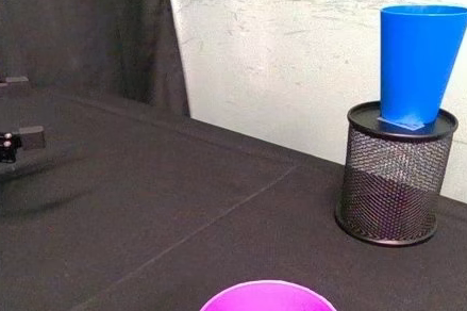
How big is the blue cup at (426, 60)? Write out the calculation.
Physical size ~ 9.2 cm
Edges: (426, 5), (426, 123)
Size in the image = 123 - 5 = 118 px
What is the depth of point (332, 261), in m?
0.334
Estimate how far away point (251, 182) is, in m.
0.453
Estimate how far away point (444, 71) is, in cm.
30.5
